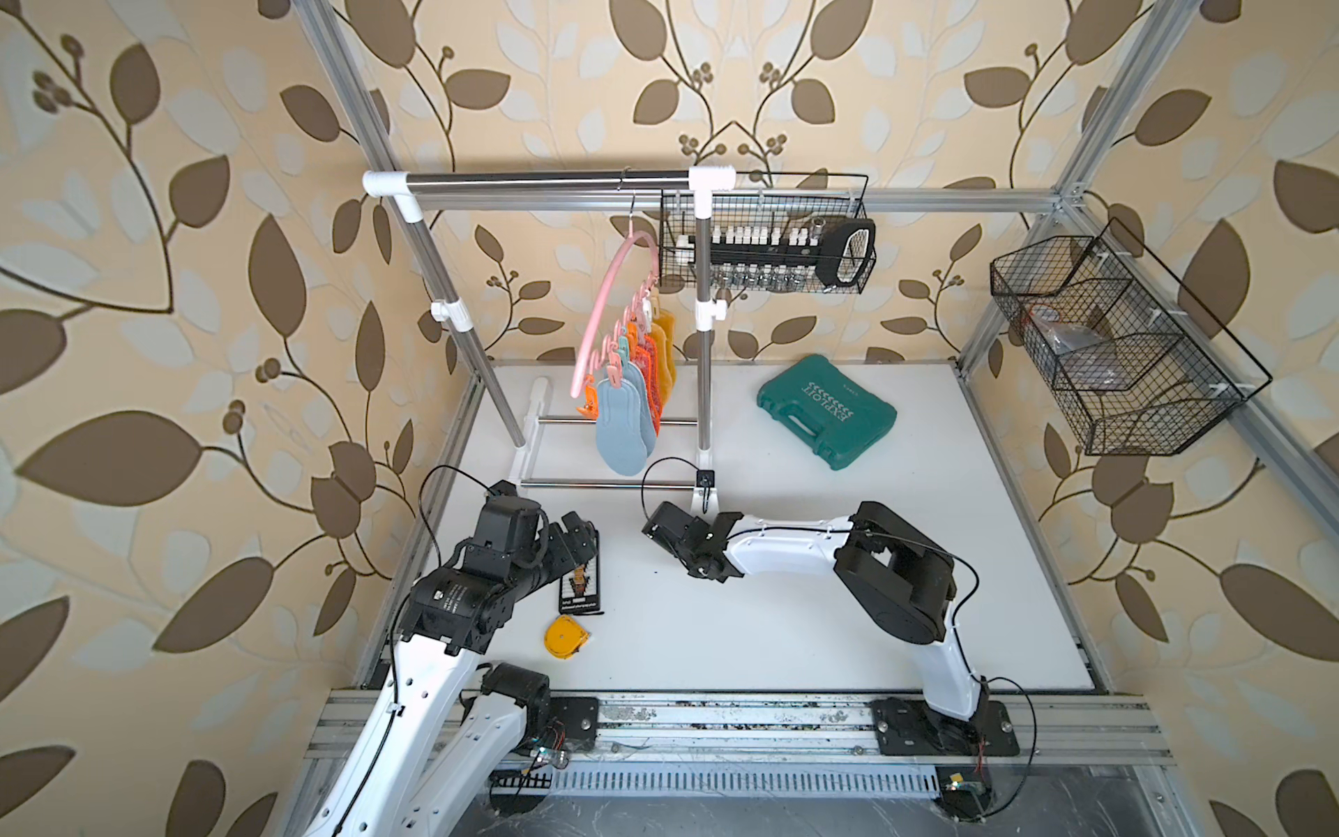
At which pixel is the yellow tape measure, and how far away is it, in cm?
(563, 638), 82.4 cm
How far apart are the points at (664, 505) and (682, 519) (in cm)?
3.3
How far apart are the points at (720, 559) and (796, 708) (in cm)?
30.8
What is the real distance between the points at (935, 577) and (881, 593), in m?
0.072
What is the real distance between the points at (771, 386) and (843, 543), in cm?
62.1
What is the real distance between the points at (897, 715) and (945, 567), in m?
0.357
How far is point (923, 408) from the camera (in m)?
1.134
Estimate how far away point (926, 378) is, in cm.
120.6
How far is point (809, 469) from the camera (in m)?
1.044
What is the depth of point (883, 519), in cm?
54.5
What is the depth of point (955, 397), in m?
1.173
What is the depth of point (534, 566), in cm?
57.9
